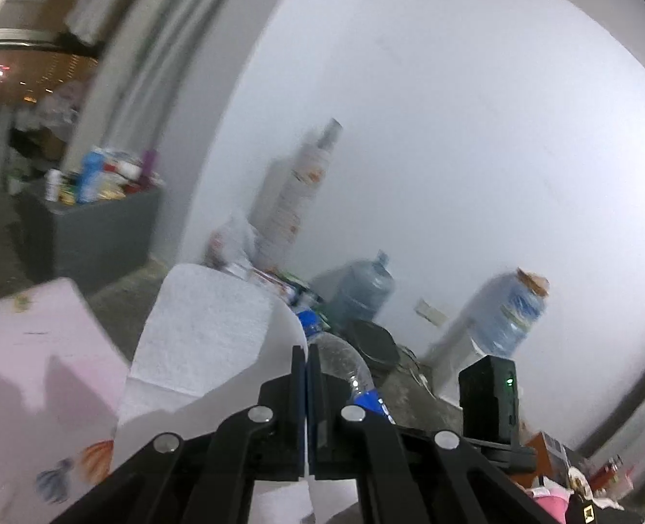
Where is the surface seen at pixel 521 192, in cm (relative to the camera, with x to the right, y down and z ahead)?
(109.9, -40.2, 135.0)

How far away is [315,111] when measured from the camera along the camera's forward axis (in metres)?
1.545

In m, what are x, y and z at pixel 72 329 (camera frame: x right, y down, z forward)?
(-0.381, 0.096, 0.329)

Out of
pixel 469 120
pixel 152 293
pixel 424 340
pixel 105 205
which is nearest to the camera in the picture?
pixel 105 205

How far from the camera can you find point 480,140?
1353 millimetres

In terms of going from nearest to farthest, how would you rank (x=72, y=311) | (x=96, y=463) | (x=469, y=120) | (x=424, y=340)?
1. (x=96, y=463)
2. (x=72, y=311)
3. (x=469, y=120)
4. (x=424, y=340)

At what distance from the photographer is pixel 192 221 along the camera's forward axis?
1344mm

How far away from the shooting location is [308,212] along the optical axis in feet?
5.558

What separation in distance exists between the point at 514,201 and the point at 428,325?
0.886 meters

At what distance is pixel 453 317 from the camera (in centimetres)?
162.1

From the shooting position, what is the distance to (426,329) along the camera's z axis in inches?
66.27

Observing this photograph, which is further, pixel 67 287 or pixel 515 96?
pixel 515 96

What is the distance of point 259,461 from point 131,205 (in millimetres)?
1221

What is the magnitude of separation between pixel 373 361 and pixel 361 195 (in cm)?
87.0

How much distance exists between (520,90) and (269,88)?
1.384 meters

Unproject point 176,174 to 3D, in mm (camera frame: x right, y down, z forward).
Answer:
(-668, -422, 1237)

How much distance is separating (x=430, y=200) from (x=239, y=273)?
42.19 inches

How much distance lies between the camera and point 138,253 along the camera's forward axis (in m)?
1.182

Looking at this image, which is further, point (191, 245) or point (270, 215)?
point (270, 215)

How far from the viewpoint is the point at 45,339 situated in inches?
11.06

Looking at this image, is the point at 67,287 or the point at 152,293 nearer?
the point at 67,287

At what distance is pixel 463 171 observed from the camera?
141.7 centimetres

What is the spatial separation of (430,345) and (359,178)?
1.072m
